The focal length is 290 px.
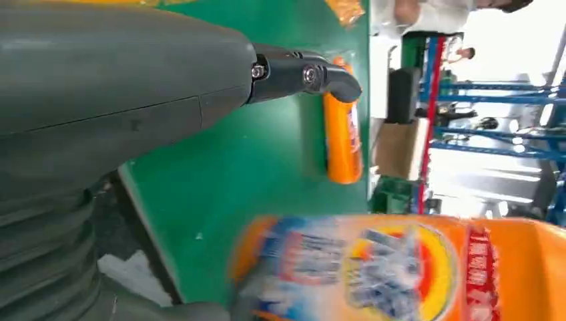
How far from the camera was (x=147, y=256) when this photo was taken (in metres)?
0.319

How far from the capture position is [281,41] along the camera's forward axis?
0.469 metres

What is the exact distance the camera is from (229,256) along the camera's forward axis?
1.394 feet

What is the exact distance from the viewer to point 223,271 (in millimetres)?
418

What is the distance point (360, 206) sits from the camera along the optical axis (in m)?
1.072

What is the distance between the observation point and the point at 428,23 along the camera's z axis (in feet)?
3.620

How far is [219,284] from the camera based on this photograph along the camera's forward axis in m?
0.414

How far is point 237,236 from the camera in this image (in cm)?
43.8
